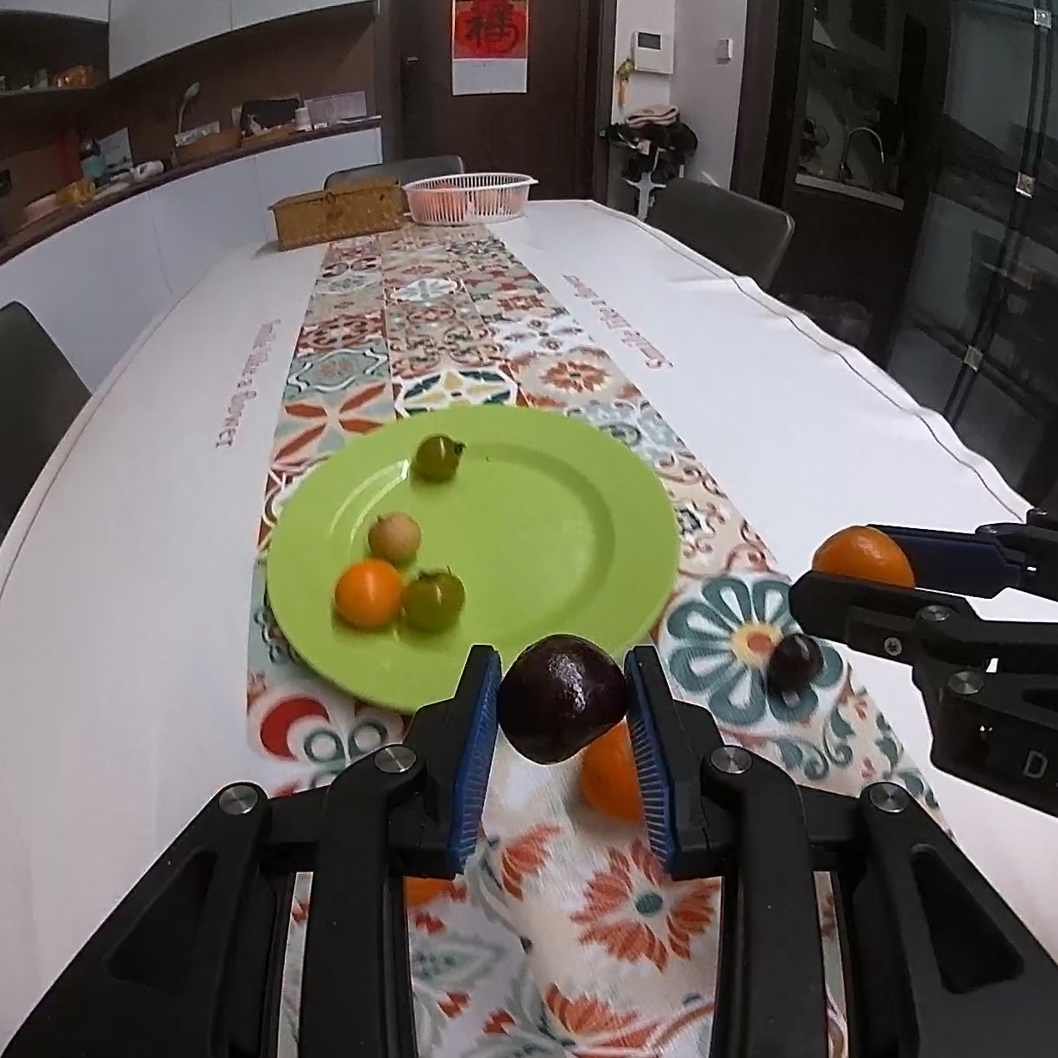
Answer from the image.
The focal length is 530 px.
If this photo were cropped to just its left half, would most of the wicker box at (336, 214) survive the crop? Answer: yes
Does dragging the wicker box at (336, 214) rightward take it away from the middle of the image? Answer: no
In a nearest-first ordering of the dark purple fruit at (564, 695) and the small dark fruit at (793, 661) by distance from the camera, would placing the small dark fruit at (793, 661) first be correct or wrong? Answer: wrong
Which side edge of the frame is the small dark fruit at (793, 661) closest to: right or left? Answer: right
